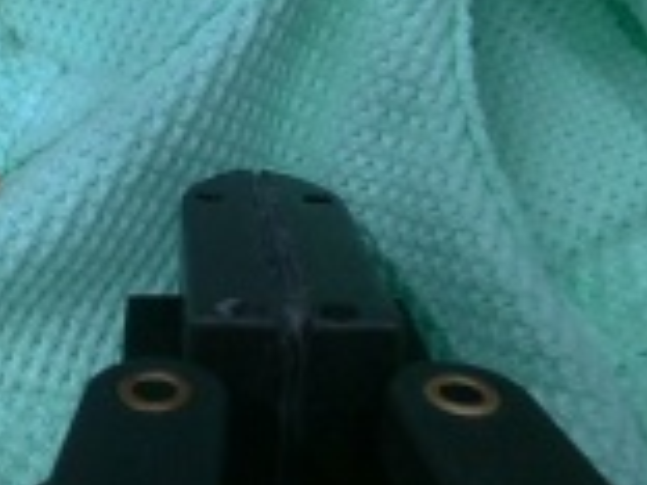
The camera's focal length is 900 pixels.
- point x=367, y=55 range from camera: 112 mm
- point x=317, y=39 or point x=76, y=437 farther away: Point x=317, y=39
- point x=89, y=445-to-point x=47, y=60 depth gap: 62 mm
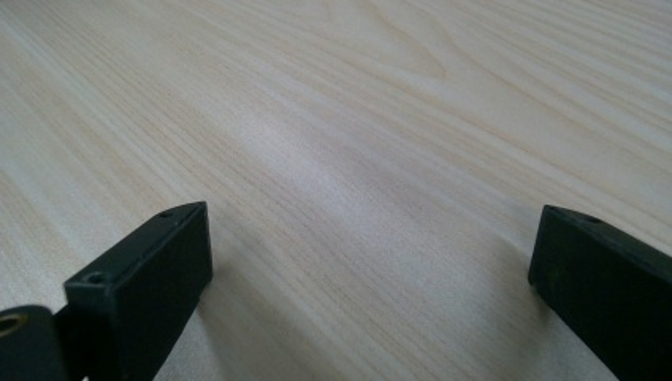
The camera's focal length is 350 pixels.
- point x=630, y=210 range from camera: 108 mm
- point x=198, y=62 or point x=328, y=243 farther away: Point x=198, y=62
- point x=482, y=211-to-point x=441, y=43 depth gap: 35 mm
